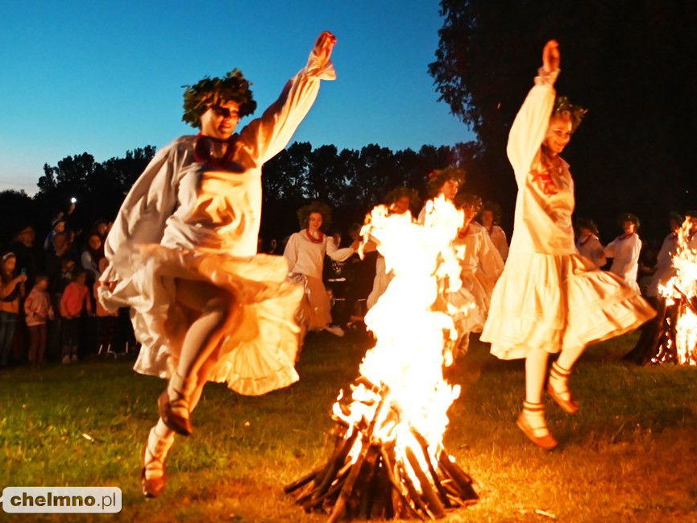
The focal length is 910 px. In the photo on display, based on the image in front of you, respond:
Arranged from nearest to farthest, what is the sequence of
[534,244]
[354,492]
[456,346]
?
1. [354,492]
2. [534,244]
3. [456,346]

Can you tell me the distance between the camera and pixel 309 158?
3665 cm

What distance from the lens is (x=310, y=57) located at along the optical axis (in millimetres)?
6040

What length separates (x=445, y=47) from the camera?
2829 centimetres

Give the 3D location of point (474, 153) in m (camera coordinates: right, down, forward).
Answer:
(4.05, -3.48, 29.35)

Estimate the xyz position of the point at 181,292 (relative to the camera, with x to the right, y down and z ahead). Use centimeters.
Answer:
(-103, 19, 566)

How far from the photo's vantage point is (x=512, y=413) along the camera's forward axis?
8462 millimetres

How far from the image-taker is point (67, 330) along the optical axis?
13727mm

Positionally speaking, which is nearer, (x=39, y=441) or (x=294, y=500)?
(x=294, y=500)

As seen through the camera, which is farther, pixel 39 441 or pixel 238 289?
pixel 39 441

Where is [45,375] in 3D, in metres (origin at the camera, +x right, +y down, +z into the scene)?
(-3.94, 1.48, 11.99)

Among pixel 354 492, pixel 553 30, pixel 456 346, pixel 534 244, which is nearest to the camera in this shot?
pixel 354 492

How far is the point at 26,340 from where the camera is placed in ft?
45.6

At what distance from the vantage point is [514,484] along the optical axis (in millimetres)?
6156

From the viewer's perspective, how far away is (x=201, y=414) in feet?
28.8

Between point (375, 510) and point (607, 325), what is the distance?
2.18 metres

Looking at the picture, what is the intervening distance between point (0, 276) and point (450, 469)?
30.2 feet

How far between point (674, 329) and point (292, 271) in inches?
213

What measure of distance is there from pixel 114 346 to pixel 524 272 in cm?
906

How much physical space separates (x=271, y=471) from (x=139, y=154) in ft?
97.8

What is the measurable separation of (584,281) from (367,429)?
208 centimetres

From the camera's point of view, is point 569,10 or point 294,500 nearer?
point 294,500

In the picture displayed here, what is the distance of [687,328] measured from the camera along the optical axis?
1181cm
